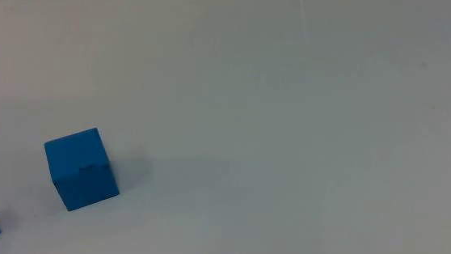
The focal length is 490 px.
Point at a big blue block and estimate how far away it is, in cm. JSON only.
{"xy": [82, 178], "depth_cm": 44.1}
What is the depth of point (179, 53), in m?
0.622
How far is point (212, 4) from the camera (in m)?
0.693
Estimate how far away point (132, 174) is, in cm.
49.5
